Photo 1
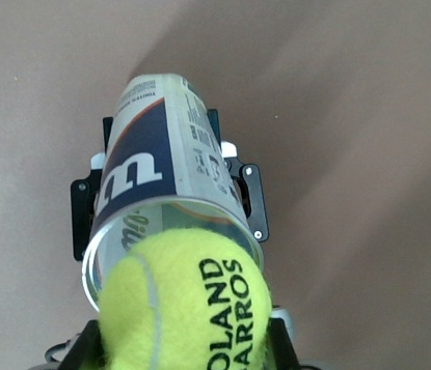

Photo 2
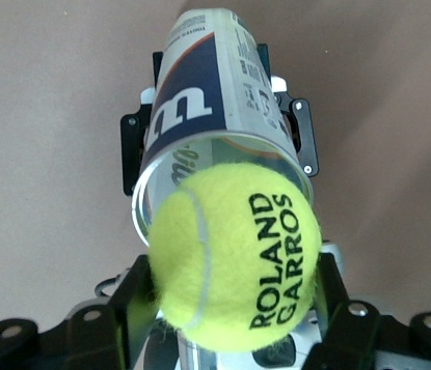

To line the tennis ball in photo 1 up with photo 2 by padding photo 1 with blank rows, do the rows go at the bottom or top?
bottom

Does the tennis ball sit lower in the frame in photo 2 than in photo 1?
no

